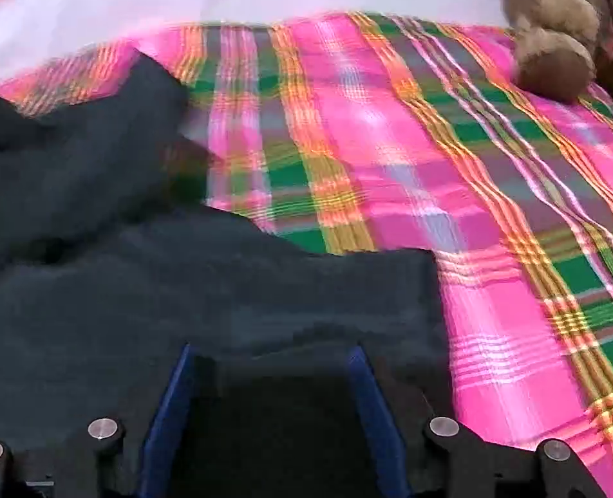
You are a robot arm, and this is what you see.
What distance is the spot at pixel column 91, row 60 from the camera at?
The camera is 50.2 cm from the spot at pixel column 91, row 60.
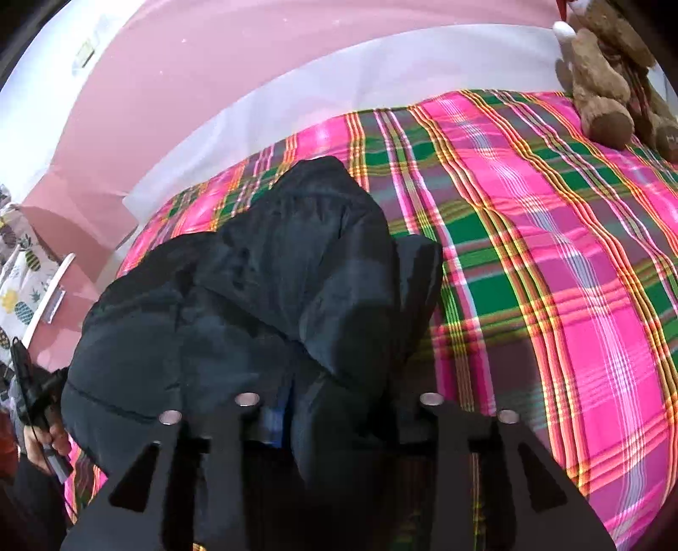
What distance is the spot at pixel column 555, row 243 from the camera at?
The camera is 17.3 cm from the spot at pixel column 555, row 243.
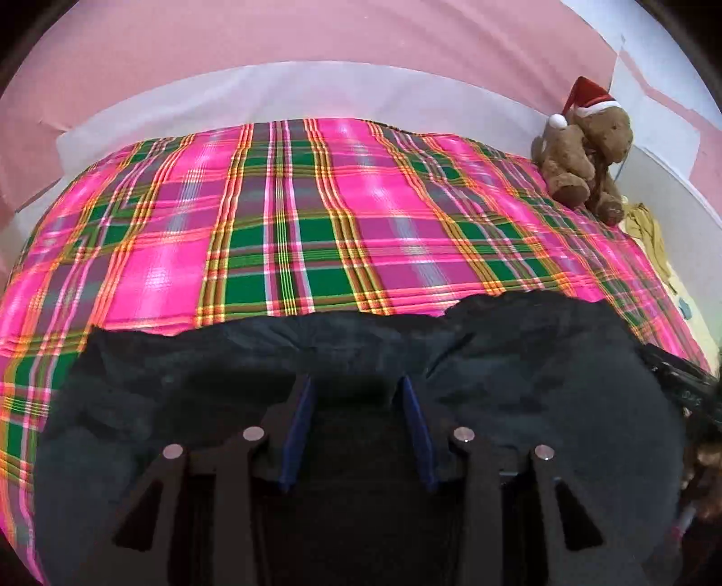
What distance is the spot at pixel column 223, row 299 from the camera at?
The camera is 21.8 cm from the spot at pixel column 223, row 299.
